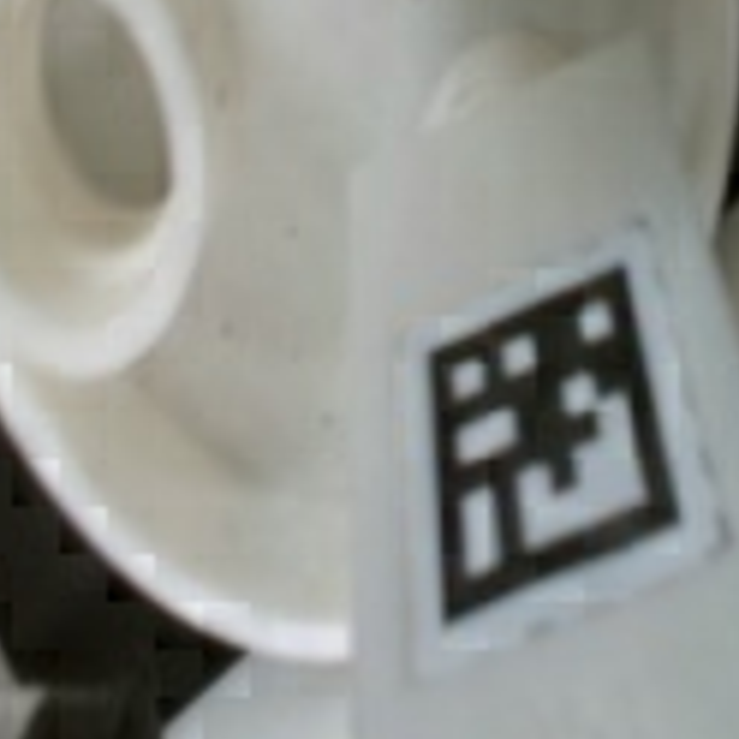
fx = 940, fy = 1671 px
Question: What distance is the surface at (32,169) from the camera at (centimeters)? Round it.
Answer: About 13 cm

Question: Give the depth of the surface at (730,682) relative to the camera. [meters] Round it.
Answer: About 0.06 m

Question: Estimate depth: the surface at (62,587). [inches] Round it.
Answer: About 6 in

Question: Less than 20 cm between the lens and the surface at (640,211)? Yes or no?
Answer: Yes

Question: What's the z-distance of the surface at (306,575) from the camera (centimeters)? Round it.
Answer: About 14 cm

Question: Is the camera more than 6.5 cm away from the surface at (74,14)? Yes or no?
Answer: Yes

